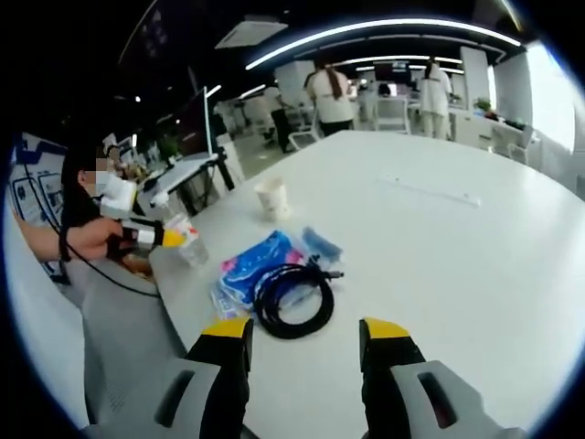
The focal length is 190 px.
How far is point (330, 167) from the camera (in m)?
0.622
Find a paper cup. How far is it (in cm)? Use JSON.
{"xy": [267, 194], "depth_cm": 38.6}
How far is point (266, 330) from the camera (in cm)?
22.9
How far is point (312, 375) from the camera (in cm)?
17.5
